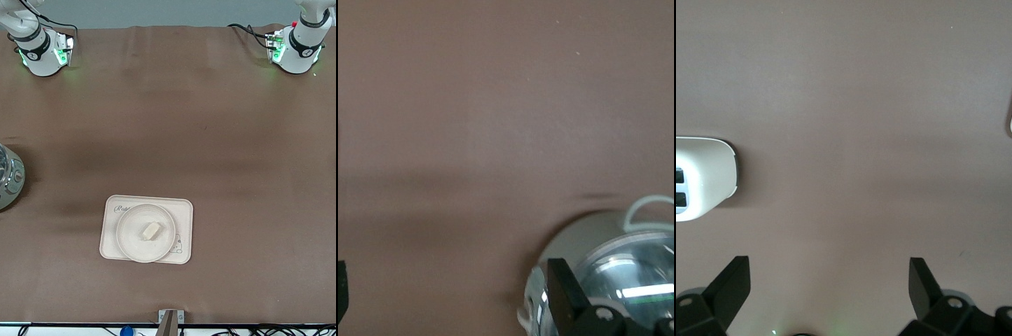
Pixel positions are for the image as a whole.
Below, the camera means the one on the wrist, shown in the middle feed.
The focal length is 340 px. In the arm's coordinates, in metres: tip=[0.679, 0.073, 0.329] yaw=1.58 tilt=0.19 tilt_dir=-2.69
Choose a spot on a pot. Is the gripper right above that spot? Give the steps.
Pot: at (643, 281)
Where the gripper would land: (480, 195)
Offset right in the picture ≈ 0.211 m
Offset up in the picture ≈ -0.109 m
Picture right, in the arm's axes = (cos(yaw), sin(yaw)) = (cos(1.58), sin(1.58)) = (-0.009, 1.000)
Picture up, in the arm's axes = (-sin(yaw), cos(yaw)) = (-1.000, -0.009)
Move = offset right × picture right + offset up × picture up = 0.211 × (-0.009, 1.000) + (-0.109) × (-1.000, -0.009) = (0.107, 0.212) m
New position = tip + move = (0.679, 0.073) + (0.107, 0.212) = (0.786, 0.285) m
Distance to move = √(0.107² + 0.212²) = 0.237 m
Lined up (within 0.02 m)? 0.237 ≥ 0.02, so no
